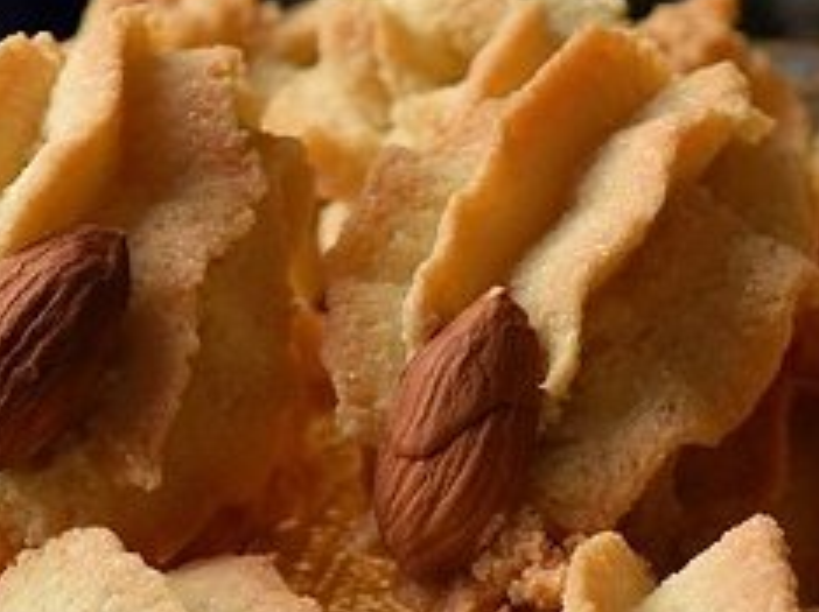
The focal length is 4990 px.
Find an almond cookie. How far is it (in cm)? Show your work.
Pixel: (586, 278)
Opposite edges: (425, 578), (712, 19)
Apparent size = sqrt((712 - 425)**2 + (578 - 19)**2) = 628 px
True size ~ 5.1 cm
Distance = focal length * true size / apparent size = 4990 * 5.1 / 628 = 40.5 cm
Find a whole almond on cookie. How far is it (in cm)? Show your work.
Pixel: (460, 438)
Opposite edges: (411, 575), (505, 292)
Apparent size = sqrt((505 - 411)**2 + (575 - 292)**2) = 298 px
True size ~ 2.3 cm
Distance = focal length * true size / apparent size = 4990 * 2.3 / 298 = 38.5 cm
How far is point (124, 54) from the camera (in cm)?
41.1
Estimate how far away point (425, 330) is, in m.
0.40
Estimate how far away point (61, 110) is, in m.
0.41
